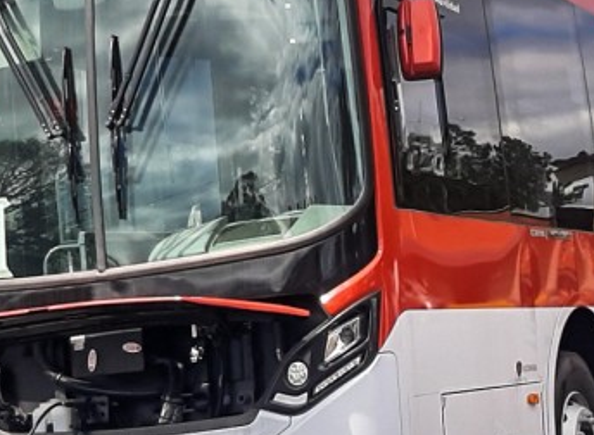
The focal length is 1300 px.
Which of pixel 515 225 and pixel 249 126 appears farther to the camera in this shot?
pixel 515 225

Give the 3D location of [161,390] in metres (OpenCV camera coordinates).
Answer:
(-0.61, 0.78, 5.88)

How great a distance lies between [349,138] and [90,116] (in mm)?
1215

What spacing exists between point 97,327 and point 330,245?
1.09 m

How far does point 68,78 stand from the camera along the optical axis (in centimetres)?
612

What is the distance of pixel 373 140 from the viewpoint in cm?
582

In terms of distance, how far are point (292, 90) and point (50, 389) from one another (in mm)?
1786

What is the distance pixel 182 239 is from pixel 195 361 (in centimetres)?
55

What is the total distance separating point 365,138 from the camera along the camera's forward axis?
580 centimetres

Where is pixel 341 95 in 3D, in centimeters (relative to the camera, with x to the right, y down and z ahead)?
(20, -54, 582)

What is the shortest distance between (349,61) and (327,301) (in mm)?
1088

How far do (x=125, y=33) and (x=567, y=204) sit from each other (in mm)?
3304

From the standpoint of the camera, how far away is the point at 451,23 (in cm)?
693

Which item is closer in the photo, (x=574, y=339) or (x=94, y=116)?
(x=94, y=116)

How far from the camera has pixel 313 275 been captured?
5626 mm

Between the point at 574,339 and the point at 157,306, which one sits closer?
the point at 157,306

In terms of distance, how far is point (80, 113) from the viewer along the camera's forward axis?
6073 millimetres

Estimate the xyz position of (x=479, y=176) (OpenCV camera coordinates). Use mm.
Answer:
(969, -216, 6911)

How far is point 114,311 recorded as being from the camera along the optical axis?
5.53 m

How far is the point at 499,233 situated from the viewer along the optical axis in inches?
274

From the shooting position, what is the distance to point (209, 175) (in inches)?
230
